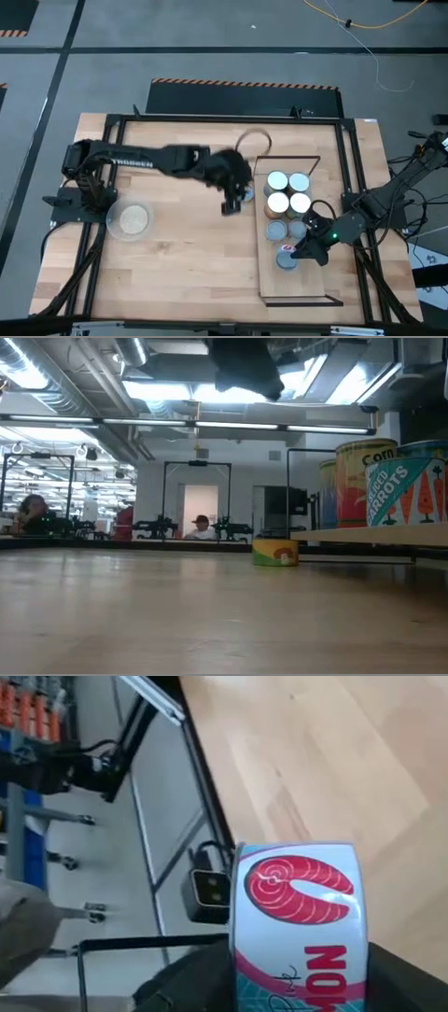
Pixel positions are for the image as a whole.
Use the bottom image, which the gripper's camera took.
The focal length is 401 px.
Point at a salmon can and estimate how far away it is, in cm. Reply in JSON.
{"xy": [299, 950], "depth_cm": 9.2}
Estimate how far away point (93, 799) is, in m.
3.845
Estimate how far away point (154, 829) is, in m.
2.657
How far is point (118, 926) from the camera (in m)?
2.964
